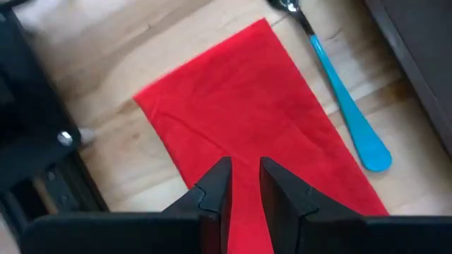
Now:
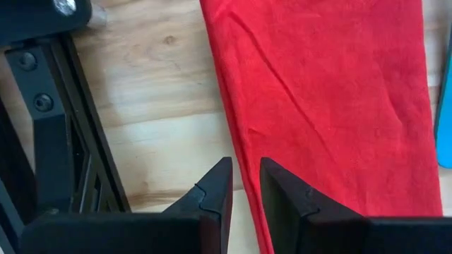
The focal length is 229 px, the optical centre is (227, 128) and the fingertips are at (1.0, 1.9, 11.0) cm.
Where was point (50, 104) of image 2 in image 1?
[67, 201]
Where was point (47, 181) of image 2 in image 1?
out of view
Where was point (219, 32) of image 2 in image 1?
[157, 126]
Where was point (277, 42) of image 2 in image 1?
[202, 119]
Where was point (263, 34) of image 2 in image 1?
[189, 118]
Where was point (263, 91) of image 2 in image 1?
[202, 154]
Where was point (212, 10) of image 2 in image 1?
[150, 114]
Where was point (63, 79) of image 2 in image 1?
[73, 182]
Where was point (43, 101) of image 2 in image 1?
[63, 200]
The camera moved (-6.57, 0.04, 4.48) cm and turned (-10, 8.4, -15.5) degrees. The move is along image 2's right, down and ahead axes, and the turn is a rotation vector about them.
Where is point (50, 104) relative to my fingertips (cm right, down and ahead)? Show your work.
Match in image 1: (67, 201)
Lens distortion: small
With the camera's turn undone = (67, 201) rotated by (10, -8.4, 15.5) degrees = (6, 112)
Parallax in x = 6 − 50 = -44 px
Pixels from centre = 6 − 227 = -221 px
Depth = (focal length × move right − pixels from centre × move ahead) ÷ parallax = (229 × (-6.57) − (-221) × 4.48) ÷ (-44) = (-1504.53 − (-990.08)) ÷ (-44) = -514.45 ÷ (-44) = 11.7 cm
Right of the camera = (x − centre x) × depth ÷ focal length = (50 − 227) × 11.7 ÷ 229 = -9.0 cm
Down from the camera = (y − centre y) × depth ÷ focal length = (104 − 128) × 11.7 ÷ 229 = -1.2 cm
Offset = (right, down, depth) − fingertips = (-9.0, -1.2, 11.7) − (1.0, 1.9, 11.0) = (-10.0, -3.1, 0.7) cm
Would the fingertips close on that exact spot? no
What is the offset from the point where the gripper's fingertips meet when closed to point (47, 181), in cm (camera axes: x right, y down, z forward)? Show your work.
Match in image 1: out of view, so can't triangulate
Estimated depth ≈ 11.0 cm
Right of the camera ≈ -8.8 cm
Down from the camera ≈ 2.6 cm
Offset = (right, down, depth) − fingertips = (-8.8, 2.6, 11.0) − (1.0, 1.9, 11.0) = (-9.8, 0.7, 0.0) cm
Would the fingertips close on that exact spot? no
